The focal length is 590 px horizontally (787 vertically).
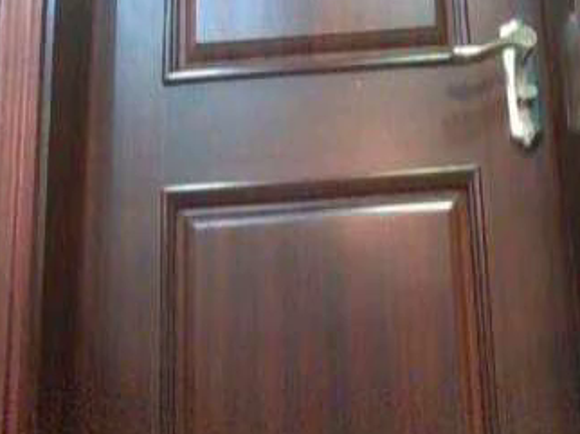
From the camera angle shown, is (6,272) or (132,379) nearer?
(6,272)

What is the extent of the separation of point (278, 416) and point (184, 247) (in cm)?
23.2

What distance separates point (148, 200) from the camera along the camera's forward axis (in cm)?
89.7

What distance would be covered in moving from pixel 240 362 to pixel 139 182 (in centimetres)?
25.7

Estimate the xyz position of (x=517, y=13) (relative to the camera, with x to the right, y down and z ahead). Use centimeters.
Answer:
(35.1, -23.3, 91.3)

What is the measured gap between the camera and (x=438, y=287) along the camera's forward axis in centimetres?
82.2

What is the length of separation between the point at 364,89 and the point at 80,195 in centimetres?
43.8

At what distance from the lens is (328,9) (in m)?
0.947

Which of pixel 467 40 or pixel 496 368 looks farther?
pixel 467 40

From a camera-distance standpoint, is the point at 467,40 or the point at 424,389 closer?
the point at 424,389

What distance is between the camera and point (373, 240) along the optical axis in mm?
850

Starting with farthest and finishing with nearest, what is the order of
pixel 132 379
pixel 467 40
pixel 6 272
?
1. pixel 467 40
2. pixel 132 379
3. pixel 6 272

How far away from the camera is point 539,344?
2.574ft

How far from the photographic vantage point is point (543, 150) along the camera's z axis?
0.851m

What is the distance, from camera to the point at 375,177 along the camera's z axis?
34.26 inches

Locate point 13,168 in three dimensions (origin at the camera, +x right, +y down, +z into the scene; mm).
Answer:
(-361, -45, 807)

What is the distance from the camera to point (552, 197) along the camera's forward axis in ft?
2.735

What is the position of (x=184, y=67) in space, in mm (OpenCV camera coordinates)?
(-160, -169, 945)

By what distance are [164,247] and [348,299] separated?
0.274 m

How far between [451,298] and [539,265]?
130 millimetres

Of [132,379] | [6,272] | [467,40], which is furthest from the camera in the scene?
[467,40]

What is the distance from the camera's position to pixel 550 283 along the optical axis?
80.4cm

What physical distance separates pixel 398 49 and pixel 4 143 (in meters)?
0.565
